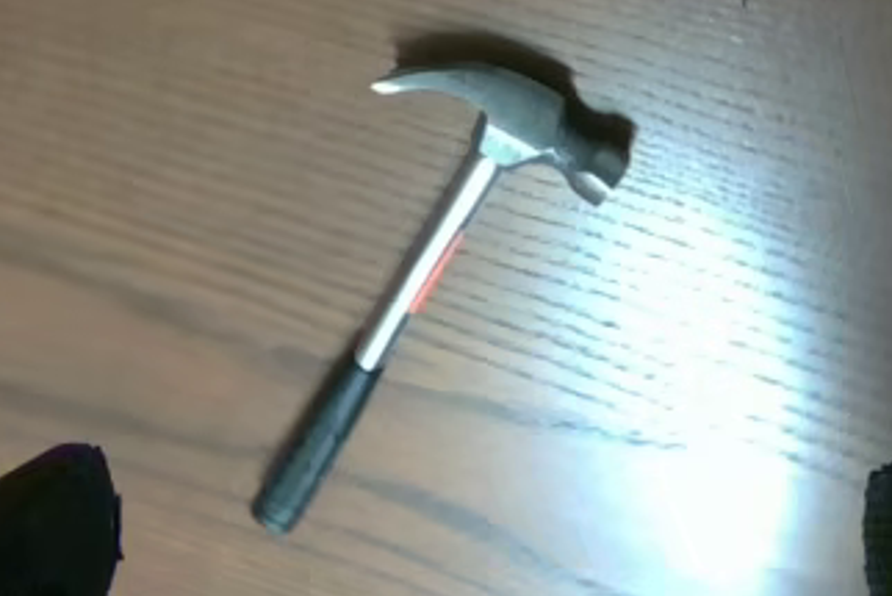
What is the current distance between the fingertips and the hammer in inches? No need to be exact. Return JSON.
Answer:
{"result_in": 6}
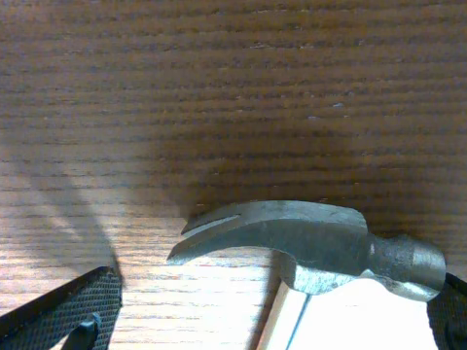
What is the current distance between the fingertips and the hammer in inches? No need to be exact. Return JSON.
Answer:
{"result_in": 1}
